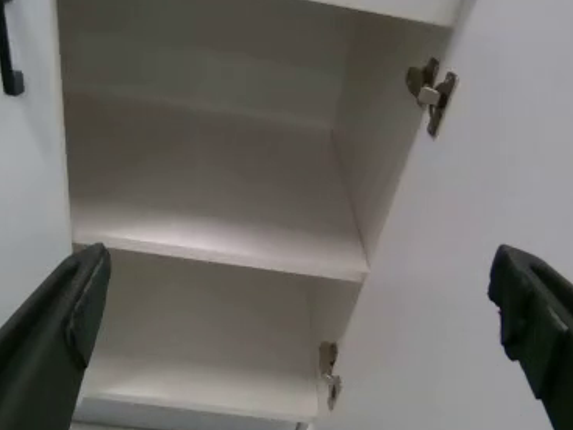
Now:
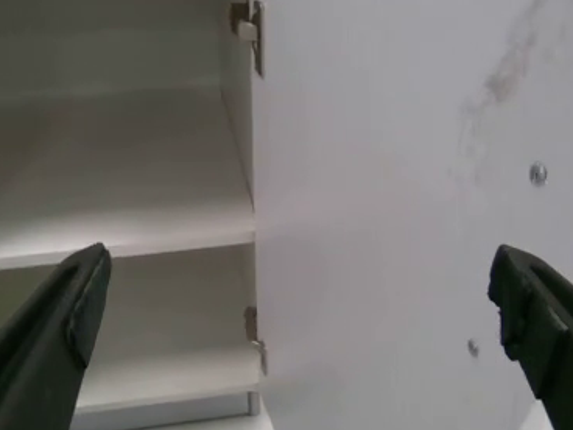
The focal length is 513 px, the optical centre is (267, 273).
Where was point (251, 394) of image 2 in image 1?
[300, 426]
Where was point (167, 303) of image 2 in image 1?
[238, 319]
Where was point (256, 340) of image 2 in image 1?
[329, 374]
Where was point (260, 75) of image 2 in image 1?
[432, 136]
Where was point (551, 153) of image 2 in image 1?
out of view
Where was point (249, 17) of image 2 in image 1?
[434, 84]
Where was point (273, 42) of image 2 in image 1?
[458, 113]
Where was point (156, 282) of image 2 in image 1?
[230, 298]
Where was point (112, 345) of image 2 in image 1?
[182, 346]
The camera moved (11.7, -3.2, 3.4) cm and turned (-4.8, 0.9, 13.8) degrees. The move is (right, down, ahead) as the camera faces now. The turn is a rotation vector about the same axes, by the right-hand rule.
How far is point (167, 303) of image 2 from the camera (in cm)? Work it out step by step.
In image 1: (238, 319)
Lens distortion: small
Without the rotation = (238, 319) rotated by (4.8, -0.9, -13.8) degrees = (237, 283)
Disparity in x = 237 - 167 = 70 px
Pixels from centre = 237 - 267 = -30 px
Depth = (focal length × move right - pixels from centre × move ahead) / disparity = (513 × 11.7 - (-30) × 3.4) / 70 = (6002.1 - (-102)) / 70 = 6104.1 / 70 = 87.2 cm
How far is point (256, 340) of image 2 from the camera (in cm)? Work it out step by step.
In image 1: (329, 374)
Lens distortion: small
Without the rotation = (329, 374) rotated by (4.8, -0.9, -13.8) degrees = (337, 314)
Disparity in x = 337 - 256 = 81 px
Pixels from centre = 337 - 267 = 70 px
Depth = (focal length × move right - pixels from centre × move ahead) / disparity = (513 × 11.7 - 70 × 3.4) / 81 = (6002.1 - 238) / 81 = 5764.1 / 81 = 71.2 cm
